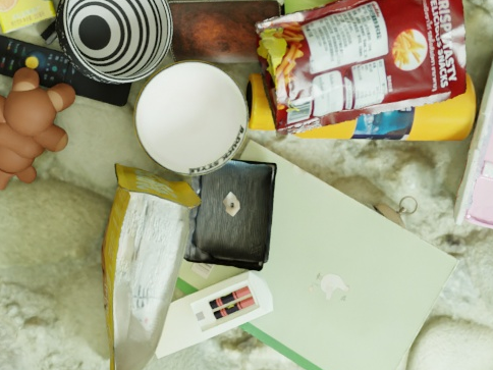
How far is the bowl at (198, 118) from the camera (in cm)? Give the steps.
Opposite edges: (191, 61), (191, 175)
Real size across the view ≈ 11.9 cm
Size in pixels = 175 - 61 = 114 px
Focal length ≈ 930 px
Depth = focal length * real size / size in pixels = 930 * 11.9 / 114 = 97.1 cm
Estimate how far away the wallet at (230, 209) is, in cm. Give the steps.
Opposite edges: (237, 159), (237, 268)
Real size across the view ≈ 11.5 cm
Size in pixels = 268 - 159 = 109 px
Depth = focal length * real size / size in pixels = 930 * 11.5 / 109 = 98.1 cm
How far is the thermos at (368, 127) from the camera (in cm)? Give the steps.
Opposite edges: (249, 104), (476, 110)
Real size across the view ≈ 24.2 cm
Size in pixels = sqrt((476 - 249)^2 + (110 - 104)^2) = 227 px
Depth = focal length * real size / size in pixels = 930 * 24.2 / 227 = 99.1 cm
